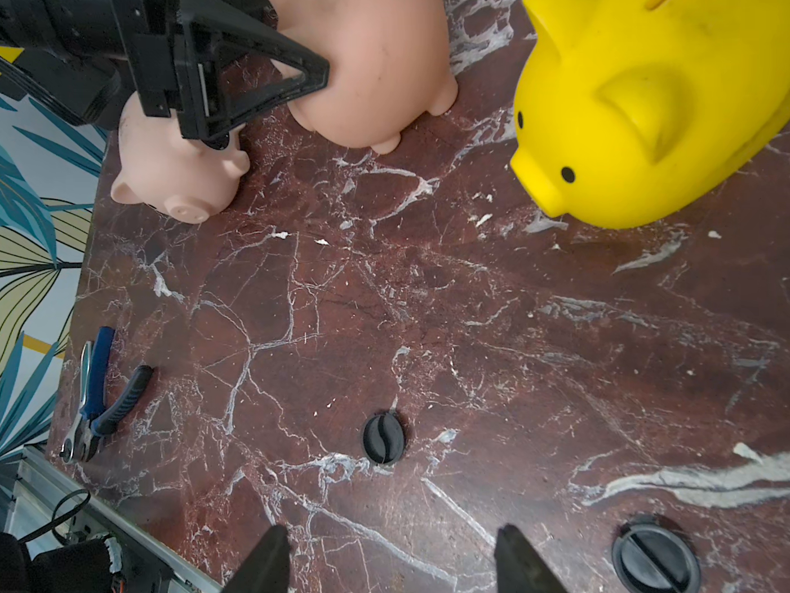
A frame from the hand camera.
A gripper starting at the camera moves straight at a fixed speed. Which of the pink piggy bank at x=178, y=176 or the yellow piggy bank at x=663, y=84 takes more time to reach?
The pink piggy bank

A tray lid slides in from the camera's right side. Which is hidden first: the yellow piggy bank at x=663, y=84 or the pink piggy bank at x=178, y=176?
The yellow piggy bank

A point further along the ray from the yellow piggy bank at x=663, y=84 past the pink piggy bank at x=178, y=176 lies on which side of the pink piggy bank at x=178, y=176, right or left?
Left

